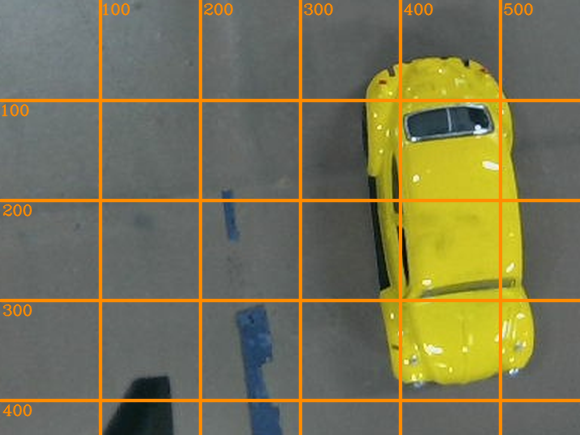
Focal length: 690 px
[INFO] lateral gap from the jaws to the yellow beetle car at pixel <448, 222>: right by 0.022 m
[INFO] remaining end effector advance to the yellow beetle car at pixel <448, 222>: 0.046 m
